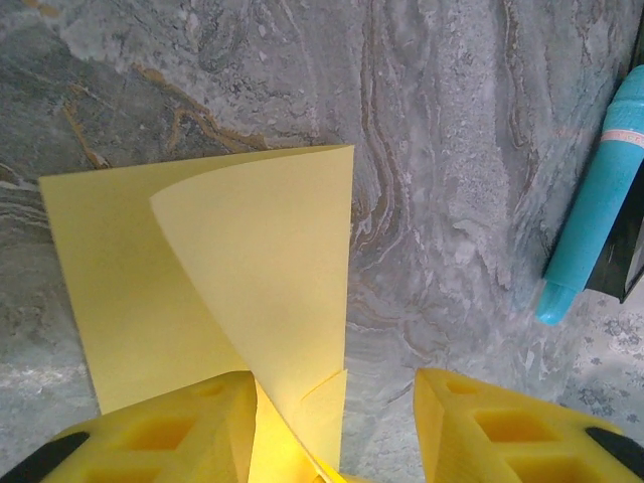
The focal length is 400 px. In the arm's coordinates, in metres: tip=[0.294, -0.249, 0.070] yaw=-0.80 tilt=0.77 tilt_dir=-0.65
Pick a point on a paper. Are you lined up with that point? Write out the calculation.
Paper: at (247, 291)
Where the gripper would land if lowered straight down: (220, 310)
Error right in the image ≈ 0.011 m
Error up in the image ≈ 0.004 m
Image right, in the arm's axes = (cos(yaw), sin(yaw)) = (cos(-0.80), sin(-0.80)) = (0.697, -0.717)
Image up, in the arm's axes = (-sin(yaw), cos(yaw)) = (0.717, 0.697)
Move = error right × image right + error up × image up = 0.011 × (0.697, -0.717) + 0.004 × (0.717, 0.697) = (0.011, -0.005) m
Goal = tip + move = (0.294, -0.249) + (0.011, -0.005) = (0.305, -0.254) m
Length of the move = √(0.011² + (-0.005)²) = 0.012 m
Lined up (within 0.02 m)? 0.012 < 0.02, so yes
